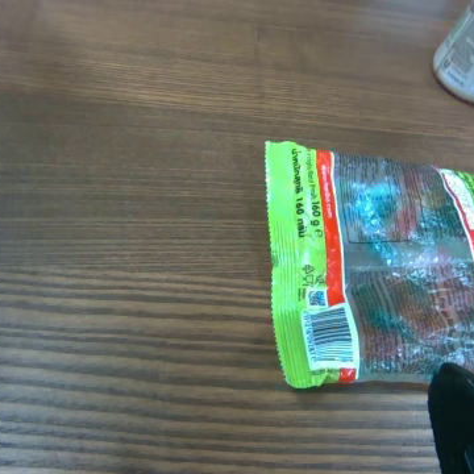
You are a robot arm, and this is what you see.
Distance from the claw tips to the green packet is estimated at 6.3 in.
